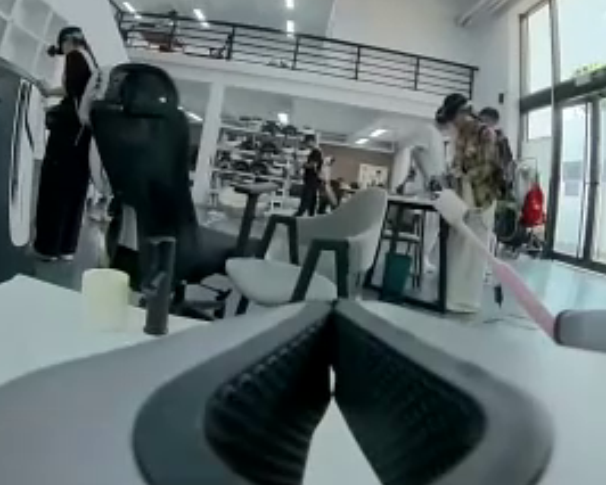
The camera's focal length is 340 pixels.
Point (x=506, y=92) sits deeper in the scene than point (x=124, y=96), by 3.99 m.
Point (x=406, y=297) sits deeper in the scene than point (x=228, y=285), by 1.03 m.
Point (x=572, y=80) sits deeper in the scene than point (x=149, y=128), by 2.67 m.
